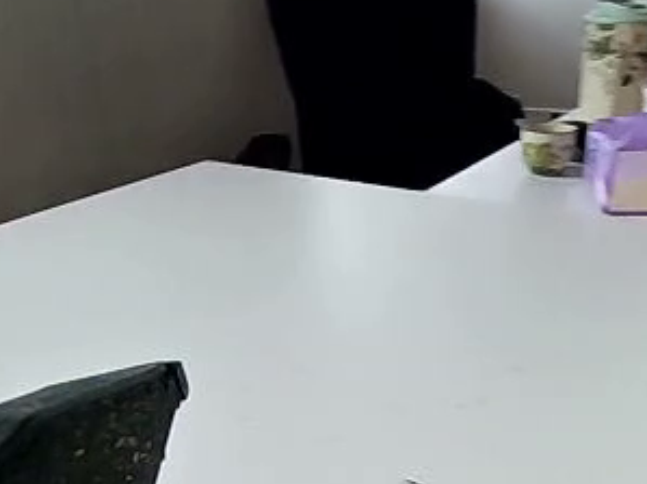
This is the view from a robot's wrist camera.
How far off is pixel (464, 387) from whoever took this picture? 31.3 centimeters.
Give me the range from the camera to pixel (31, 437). 6.8 centimeters.
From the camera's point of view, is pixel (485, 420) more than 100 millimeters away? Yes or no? Yes.
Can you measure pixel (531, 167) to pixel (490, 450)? 44.4 centimeters.
